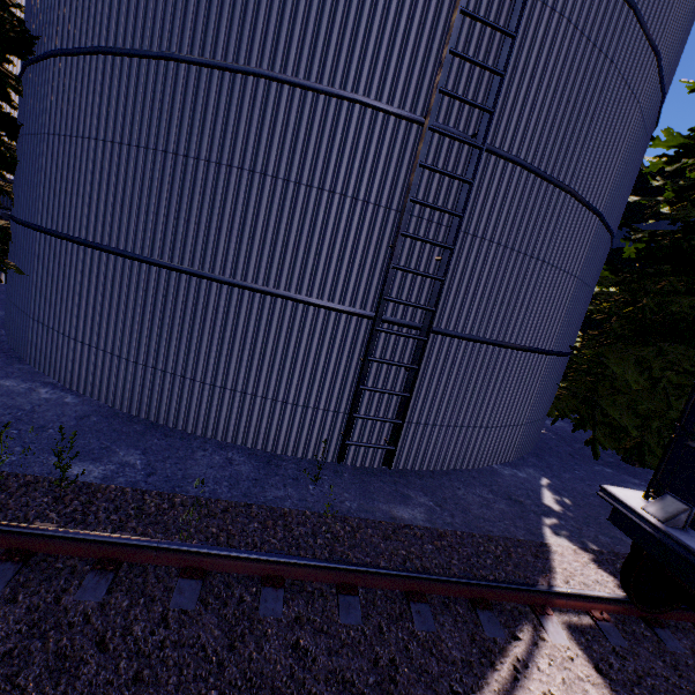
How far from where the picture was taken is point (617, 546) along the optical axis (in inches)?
251

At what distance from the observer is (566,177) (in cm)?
695

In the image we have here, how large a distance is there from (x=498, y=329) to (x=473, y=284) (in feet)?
3.83

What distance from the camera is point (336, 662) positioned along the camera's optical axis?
3.12 metres

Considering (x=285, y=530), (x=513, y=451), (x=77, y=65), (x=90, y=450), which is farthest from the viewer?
(x=513, y=451)

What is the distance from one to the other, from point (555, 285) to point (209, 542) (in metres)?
7.81

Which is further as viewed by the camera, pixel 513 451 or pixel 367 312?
pixel 513 451

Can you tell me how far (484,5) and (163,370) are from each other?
767cm

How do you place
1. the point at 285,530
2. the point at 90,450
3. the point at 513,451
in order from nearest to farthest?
the point at 285,530, the point at 90,450, the point at 513,451

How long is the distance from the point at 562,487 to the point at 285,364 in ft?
22.3

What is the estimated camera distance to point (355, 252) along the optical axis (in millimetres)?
6061

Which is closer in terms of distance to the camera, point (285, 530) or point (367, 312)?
point (285, 530)

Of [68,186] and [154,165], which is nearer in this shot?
[154,165]

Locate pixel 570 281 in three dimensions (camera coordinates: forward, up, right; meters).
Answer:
(8.12, 1.44, 4.88)

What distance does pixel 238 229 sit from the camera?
592 centimetres

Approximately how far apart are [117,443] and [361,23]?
7262mm

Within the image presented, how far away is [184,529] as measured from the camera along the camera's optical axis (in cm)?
413

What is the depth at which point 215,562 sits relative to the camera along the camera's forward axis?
12.1 feet

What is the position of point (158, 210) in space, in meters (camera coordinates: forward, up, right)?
(6.08, 2.24, -3.10)

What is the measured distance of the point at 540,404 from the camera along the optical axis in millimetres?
9372

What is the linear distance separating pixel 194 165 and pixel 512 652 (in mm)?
7515

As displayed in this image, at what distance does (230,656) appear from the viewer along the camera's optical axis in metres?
2.96

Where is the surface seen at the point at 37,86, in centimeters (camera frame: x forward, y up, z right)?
(717, 505, -599)
